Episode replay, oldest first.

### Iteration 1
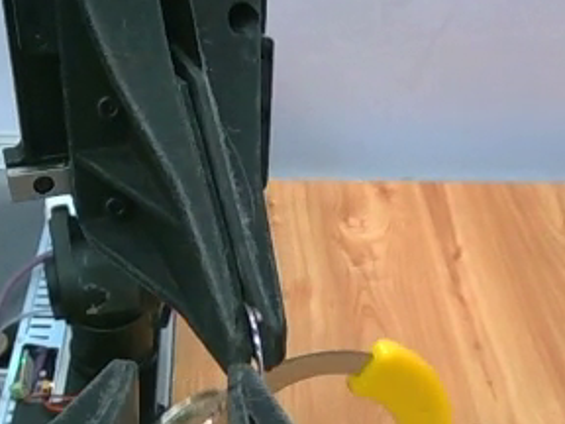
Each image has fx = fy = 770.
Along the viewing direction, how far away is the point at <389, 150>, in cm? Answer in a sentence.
The distance from the camera to the point at <389, 150> comes out to 86.3 cm.

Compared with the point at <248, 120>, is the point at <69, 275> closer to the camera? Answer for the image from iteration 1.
no

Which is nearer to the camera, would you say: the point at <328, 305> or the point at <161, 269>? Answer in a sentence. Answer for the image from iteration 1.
In the depth comparison of the point at <328, 305> and the point at <161, 269>, the closer one is the point at <161, 269>.


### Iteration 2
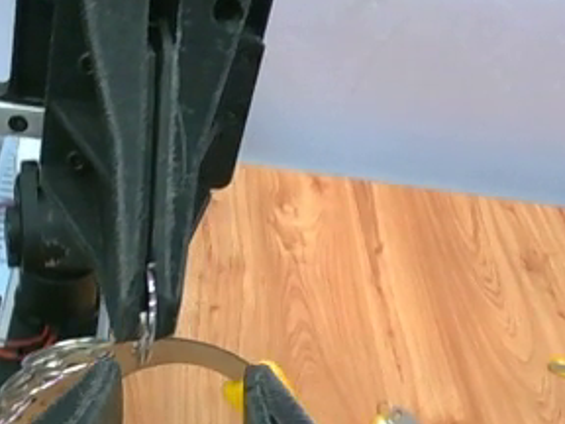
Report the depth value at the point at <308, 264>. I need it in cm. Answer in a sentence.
By my estimate, the point at <308, 264> is 74.6 cm from the camera.

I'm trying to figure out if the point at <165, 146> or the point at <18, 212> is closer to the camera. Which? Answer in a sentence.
In the comparison between the point at <165, 146> and the point at <18, 212>, the closer to the camera is the point at <165, 146>.

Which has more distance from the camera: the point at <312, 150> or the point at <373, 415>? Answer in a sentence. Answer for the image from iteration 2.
As for the point at <373, 415> and the point at <312, 150>, the farther away is the point at <312, 150>.

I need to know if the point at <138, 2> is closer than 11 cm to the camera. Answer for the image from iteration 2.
no

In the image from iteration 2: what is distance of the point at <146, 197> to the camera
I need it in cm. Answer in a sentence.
Measured from the camera, the point at <146, 197> is 17.9 cm away.

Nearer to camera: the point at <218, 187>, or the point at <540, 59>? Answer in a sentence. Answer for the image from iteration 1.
Between the point at <218, 187> and the point at <540, 59>, the one that comes first in depth is the point at <218, 187>.

